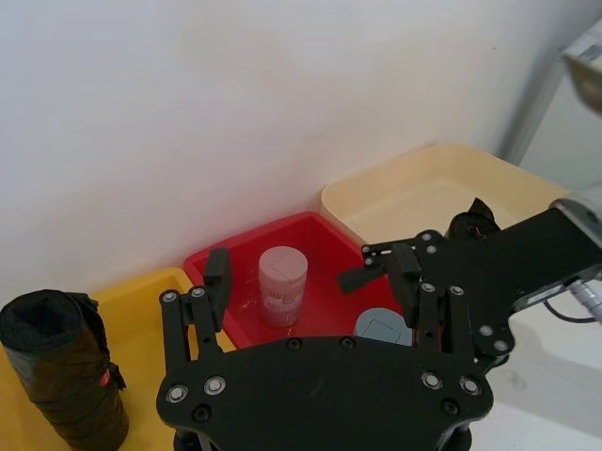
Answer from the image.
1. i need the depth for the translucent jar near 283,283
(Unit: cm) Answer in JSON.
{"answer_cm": 36.7}
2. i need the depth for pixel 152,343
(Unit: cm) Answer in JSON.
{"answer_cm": 38.3}
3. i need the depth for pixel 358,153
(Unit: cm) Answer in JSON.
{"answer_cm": 53.0}
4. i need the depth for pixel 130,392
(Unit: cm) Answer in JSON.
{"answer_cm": 33.9}
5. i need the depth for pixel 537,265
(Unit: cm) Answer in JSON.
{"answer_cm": 19.7}
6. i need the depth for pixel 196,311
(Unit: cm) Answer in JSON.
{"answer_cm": 14.4}
